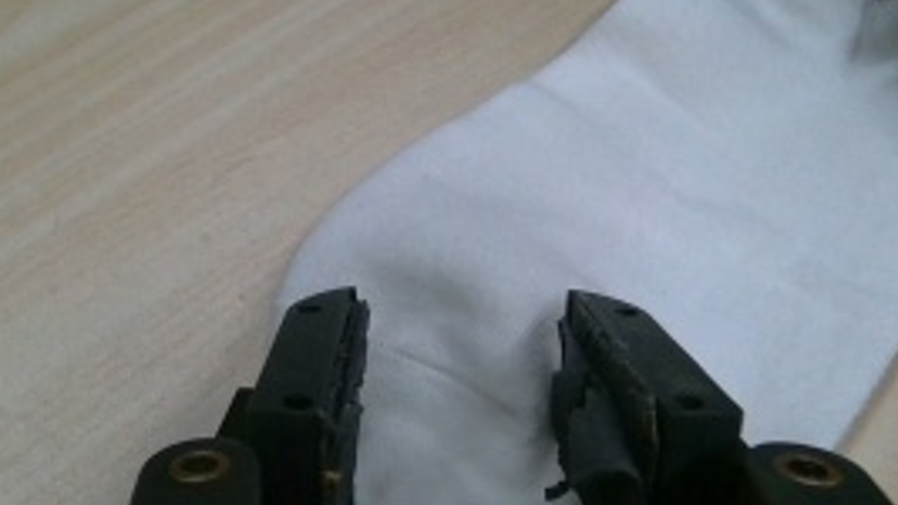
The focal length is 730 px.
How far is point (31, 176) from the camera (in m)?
0.129
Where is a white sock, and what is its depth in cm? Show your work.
Position in the image: (724, 173)
Edge pixels: (545, 68), (832, 442)
Span in the image = √((832 - 545)² + (442 - 68)²) = 471 px
Actual span ≈ 8.5 cm
Depth = focal length × actual span / span in the image = 730 × 8.5 / 471 = 13.2 cm
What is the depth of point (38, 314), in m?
0.117
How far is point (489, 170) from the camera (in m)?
0.125
